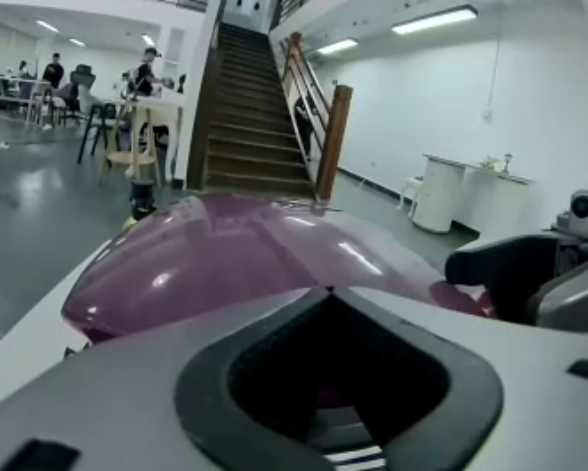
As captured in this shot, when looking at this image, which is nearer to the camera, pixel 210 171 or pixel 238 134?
pixel 210 171

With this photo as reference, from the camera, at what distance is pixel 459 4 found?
1.909 m

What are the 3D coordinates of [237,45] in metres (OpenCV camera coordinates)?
(-1.199, -3.544, 4.237)

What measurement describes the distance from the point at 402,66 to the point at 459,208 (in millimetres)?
2260

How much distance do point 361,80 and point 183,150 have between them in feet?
11.247

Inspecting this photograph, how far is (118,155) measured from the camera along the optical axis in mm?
1952

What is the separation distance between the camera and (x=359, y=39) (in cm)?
389.0

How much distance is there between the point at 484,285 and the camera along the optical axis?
0.608ft

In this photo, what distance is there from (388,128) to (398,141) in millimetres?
310

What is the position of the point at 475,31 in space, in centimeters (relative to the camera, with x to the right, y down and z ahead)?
(207.1, -220.4, 201.7)

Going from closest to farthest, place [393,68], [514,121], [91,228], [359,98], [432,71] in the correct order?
[91,228], [514,121], [432,71], [393,68], [359,98]

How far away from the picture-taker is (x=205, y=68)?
196.7 centimetres

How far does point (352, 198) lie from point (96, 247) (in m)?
2.686

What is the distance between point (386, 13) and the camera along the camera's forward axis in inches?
106.40

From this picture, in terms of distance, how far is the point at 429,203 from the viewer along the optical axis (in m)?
2.498

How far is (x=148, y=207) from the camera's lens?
1.289ft

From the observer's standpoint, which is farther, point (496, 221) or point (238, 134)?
point (238, 134)

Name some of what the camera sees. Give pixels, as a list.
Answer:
- lid (238, 246)
